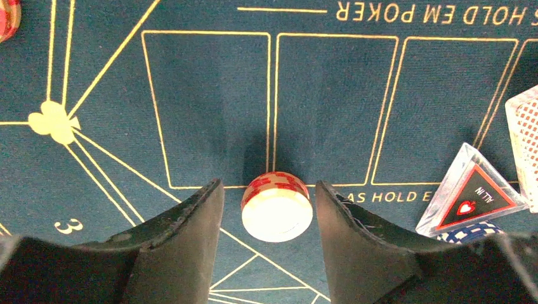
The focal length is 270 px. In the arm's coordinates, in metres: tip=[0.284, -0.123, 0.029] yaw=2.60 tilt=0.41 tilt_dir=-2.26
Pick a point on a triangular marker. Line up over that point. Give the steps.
Triangular marker: pixel (475, 197)
Where the gripper would land: (266, 184)
Error right in the picture ~ 0.134 m
Error up in the picture ~ -0.021 m
Picture right, in the arm's axes = (cos(yaw), sin(yaw)) = (cos(2.60), sin(2.60)) = (-0.857, 0.516)
Picture up, in the arm's axes = (-sin(yaw), cos(yaw)) = (-0.516, -0.857)
Move = error right * picture right + error up * picture up = 0.134 * (-0.857, 0.516) + (-0.021) * (-0.516, -0.857) = (-0.104, 0.087) m
New position = tip + move = (0.284, -0.123) + (-0.104, 0.087) = (0.180, -0.036) m
Distance to move = sqrt((-0.104)**2 + 0.087**2) = 0.136 m
Lined up before the move (within 0.02 m)? 0.136 >= 0.02, so no
